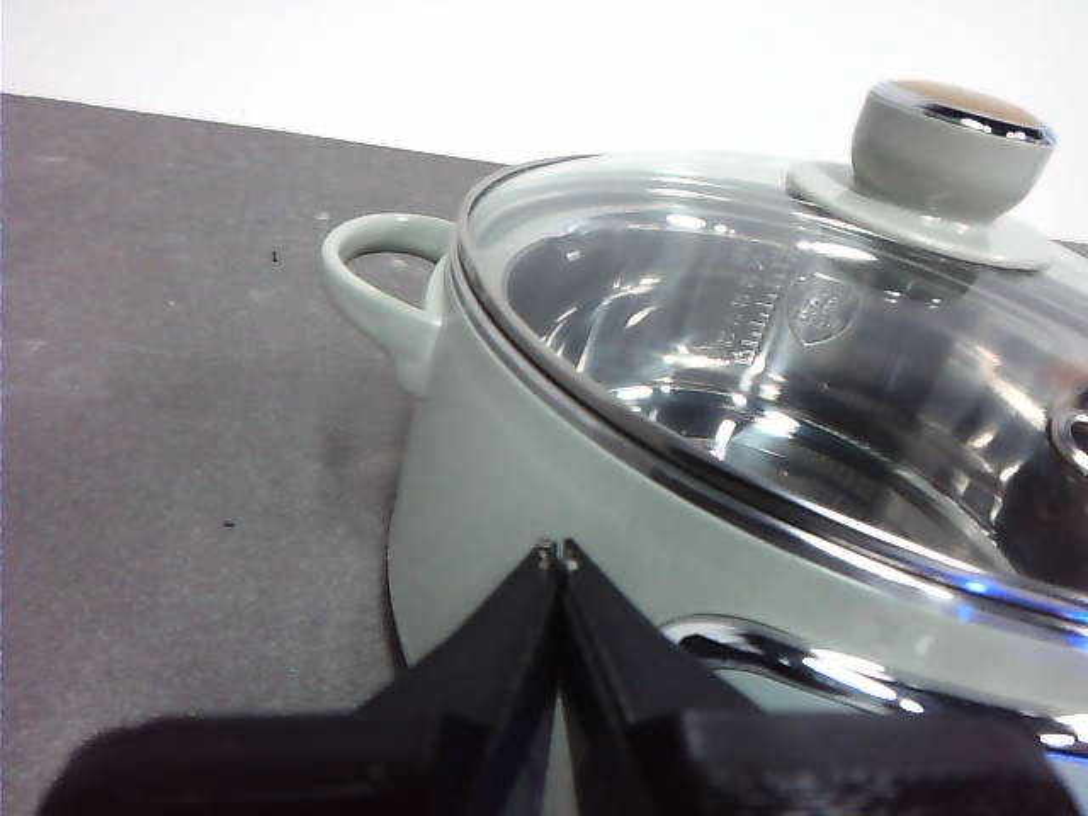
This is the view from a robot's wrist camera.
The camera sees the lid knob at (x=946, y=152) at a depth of 7 in.
